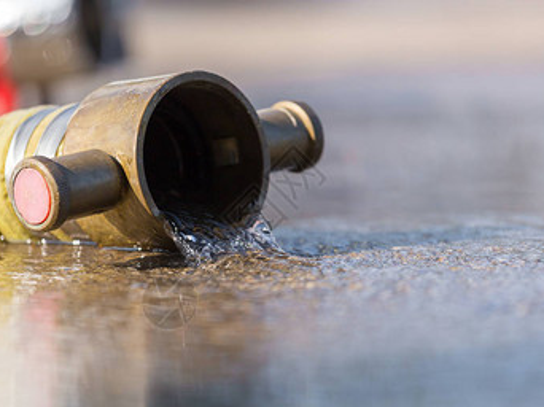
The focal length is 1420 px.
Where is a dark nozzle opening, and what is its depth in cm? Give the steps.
Location: (204, 153)
Opposite edges: (178, 85), (233, 221)
Span in the image = √((233 - 178)² + (221 - 85)²) = 147 px
Real span ≈ 7.1 cm
Depth = focal length × real span / span in the image = 1420 × 7.1 / 147 = 68.6 cm
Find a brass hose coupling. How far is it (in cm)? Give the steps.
Location: (155, 158)
Opposite edges: (5, 180), (320, 129)
Span in the image = √((320 - 5)² + (180 - 129)²) = 319 px
Real span ≈ 14.7 cm
Depth = focal length × real span / span in the image = 1420 × 14.7 / 319 = 65.4 cm
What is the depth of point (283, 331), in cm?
51.7
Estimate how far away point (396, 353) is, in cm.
49.1
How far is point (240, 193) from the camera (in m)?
0.68
